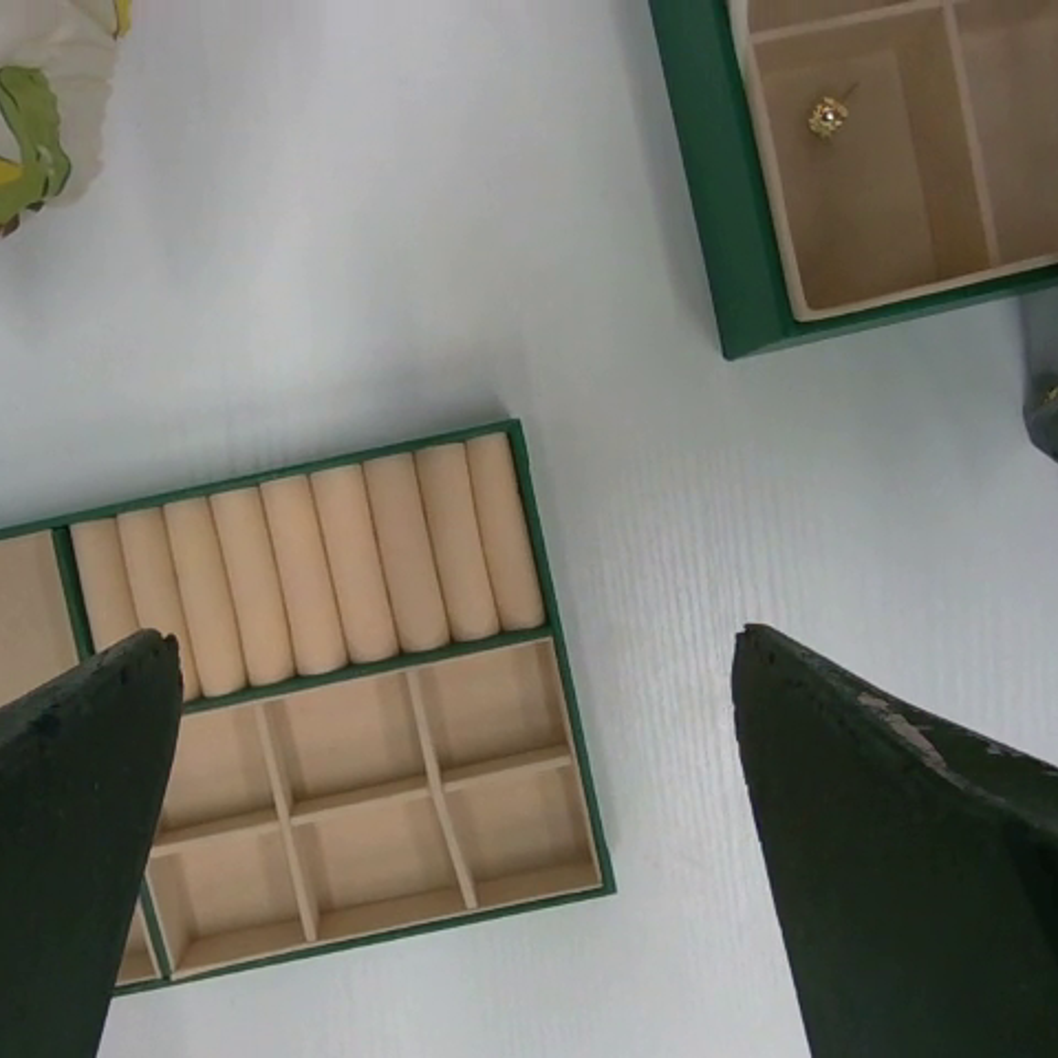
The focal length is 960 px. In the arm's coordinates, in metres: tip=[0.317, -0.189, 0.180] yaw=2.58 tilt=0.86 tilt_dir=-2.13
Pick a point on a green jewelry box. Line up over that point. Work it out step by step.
Green jewelry box: pixel (382, 805)
Where the gripper would land: (455, 580)
Error right in the picture ≈ -0.025 m
Error up in the picture ≈ -0.077 m
Picture right, in the arm's axes = (cos(yaw), sin(yaw)) = (cos(2.58), sin(2.58)) = (-0.846, 0.533)
Picture up, in the arm's axes = (-sin(yaw), cos(yaw)) = (-0.533, -0.846)
Move = error right × picture right + error up × picture up = -0.025 × (-0.846, 0.533) + (-0.077) × (-0.533, -0.846) = (0.062, 0.052) m
Goal = tip + move = (0.317, -0.189) + (0.062, 0.052) = (0.379, -0.137) m
Length of the move = √(0.062² + 0.052²) = 0.081 m
Lined up already (within 0.02 m)? 0.081 ≥ 0.02, so no
